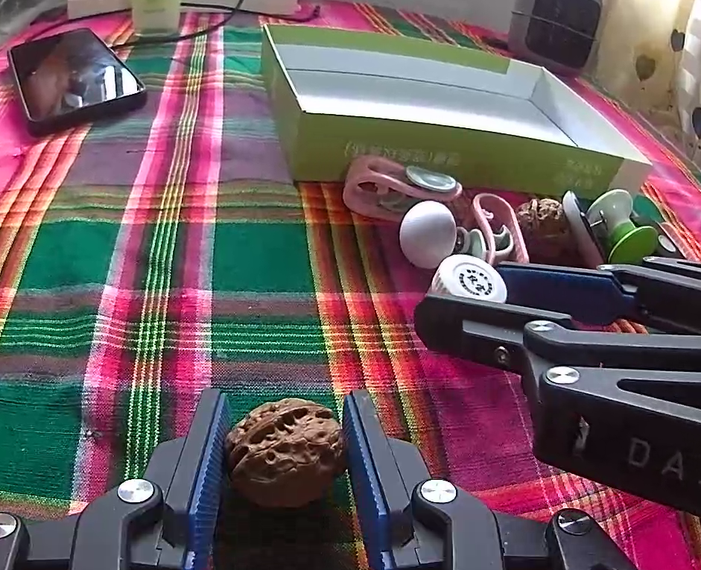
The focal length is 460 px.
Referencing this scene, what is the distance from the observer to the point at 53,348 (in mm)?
123

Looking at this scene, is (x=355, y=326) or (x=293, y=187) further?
(x=293, y=187)

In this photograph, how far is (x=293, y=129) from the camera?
0.19 metres

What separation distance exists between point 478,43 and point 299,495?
567mm

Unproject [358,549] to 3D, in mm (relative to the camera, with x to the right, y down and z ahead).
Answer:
(4, 68, 105)

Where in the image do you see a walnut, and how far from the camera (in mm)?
[284,452], 99 mm

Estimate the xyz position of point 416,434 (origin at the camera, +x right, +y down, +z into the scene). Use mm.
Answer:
(20, 44, 132)

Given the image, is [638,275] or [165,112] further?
[165,112]

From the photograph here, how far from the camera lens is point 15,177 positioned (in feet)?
0.57

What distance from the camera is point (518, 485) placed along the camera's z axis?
0.414 feet

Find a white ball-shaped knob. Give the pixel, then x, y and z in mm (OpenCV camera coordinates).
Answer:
(427, 232), at (29, -20, 171)

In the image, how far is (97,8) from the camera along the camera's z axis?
14.59 inches

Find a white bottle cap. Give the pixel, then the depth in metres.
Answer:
(468, 281), 0.156 metres

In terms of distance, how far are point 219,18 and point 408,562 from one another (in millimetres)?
474

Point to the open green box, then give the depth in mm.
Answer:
[440, 132], 201 mm

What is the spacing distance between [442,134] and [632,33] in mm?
756

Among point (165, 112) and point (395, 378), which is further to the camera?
point (165, 112)

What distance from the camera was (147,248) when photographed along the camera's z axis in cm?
16.2

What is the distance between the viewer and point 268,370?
13.7 centimetres

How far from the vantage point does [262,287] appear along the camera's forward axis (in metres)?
0.16

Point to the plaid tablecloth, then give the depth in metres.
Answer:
(1, 303), 0.128 metres

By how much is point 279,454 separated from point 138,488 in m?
0.03
